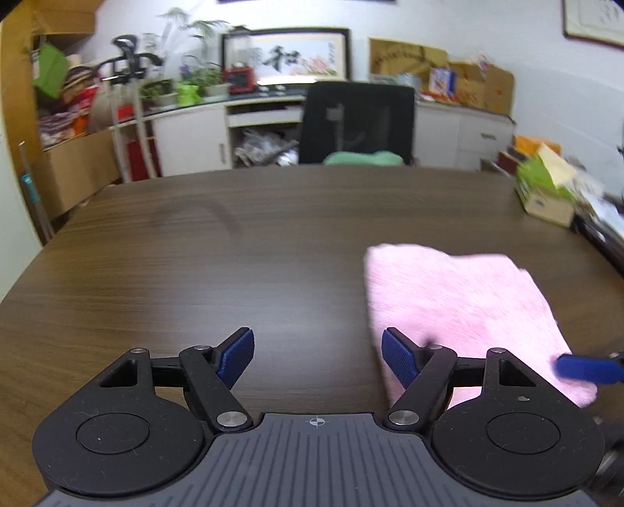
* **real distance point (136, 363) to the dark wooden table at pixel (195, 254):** 8.7 inches.
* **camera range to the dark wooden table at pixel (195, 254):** 11.4 inches.
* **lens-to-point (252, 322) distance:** 8.6 inches.
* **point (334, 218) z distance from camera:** 13.7 inches.
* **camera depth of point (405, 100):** 34.4 inches.
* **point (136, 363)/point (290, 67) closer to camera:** Point (136, 363).
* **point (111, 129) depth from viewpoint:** 46.7 inches.
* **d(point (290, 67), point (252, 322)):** 73.4 inches.
